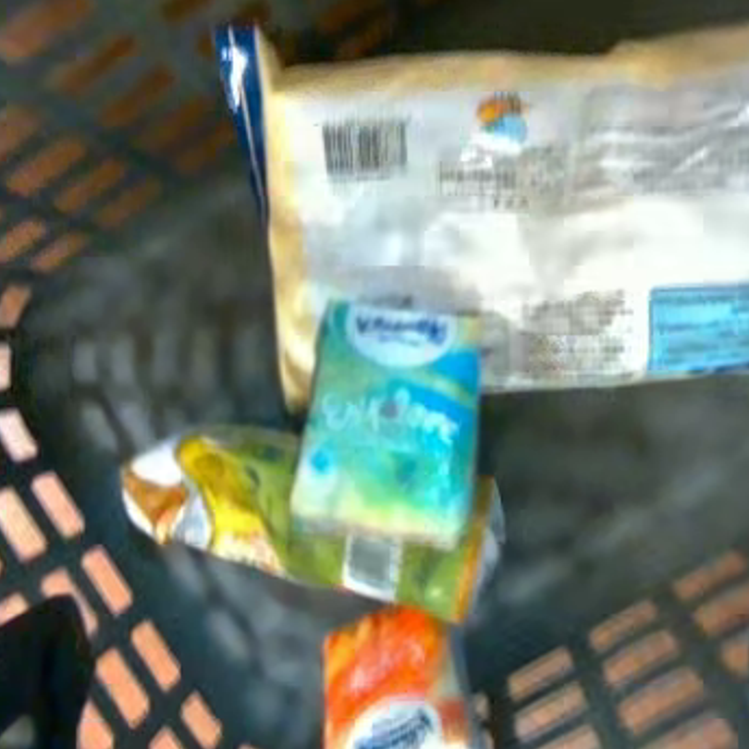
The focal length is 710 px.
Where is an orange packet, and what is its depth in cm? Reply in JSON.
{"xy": [397, 715], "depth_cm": 23.8}
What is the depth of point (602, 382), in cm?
25.6
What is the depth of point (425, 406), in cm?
22.8
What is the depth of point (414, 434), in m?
0.225
